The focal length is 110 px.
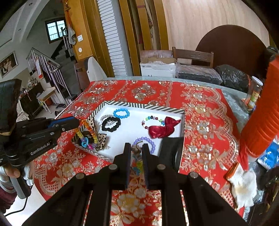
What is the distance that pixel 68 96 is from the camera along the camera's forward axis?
217.3 cm

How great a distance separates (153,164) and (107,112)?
38.3 centimetres

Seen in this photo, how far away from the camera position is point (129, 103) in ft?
1.334

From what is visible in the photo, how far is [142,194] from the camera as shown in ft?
0.661

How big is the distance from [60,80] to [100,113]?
231.8 cm

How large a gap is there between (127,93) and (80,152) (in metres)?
0.362

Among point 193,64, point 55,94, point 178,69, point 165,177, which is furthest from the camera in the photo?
point 55,94

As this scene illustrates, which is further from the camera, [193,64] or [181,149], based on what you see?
[193,64]

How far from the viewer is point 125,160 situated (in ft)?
0.299

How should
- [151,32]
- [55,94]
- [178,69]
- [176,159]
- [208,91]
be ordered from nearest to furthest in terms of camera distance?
[176,159] → [208,91] → [178,69] → [151,32] → [55,94]

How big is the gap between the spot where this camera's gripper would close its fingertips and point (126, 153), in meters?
0.029

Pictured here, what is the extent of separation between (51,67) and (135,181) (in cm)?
262.5

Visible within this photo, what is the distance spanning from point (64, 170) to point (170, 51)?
1.142m

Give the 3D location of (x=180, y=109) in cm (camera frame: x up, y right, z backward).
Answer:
(3.0, 15.2, -33.8)

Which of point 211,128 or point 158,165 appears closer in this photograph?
point 158,165

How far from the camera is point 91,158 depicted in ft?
0.965

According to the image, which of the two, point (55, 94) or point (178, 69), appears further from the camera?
point (55, 94)

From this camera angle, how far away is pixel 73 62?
2.852 m

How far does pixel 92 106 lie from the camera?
0.510m

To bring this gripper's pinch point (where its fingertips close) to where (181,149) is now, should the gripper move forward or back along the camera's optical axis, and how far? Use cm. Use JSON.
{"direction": "forward", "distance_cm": 10.1}

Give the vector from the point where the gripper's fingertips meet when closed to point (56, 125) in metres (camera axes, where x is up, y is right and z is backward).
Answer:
(0.027, -0.128, -0.010)

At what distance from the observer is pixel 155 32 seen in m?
0.855

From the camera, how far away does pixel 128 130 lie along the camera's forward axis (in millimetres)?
355

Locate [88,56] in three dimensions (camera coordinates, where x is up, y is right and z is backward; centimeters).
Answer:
(79.6, -58.7, -109.5)

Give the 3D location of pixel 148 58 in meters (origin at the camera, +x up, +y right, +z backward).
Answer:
(0.535, 0.123, -0.833)

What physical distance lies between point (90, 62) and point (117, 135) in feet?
3.706

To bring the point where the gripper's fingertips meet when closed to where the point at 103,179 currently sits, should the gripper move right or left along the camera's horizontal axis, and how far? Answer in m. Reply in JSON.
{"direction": "left", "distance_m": 0.023}
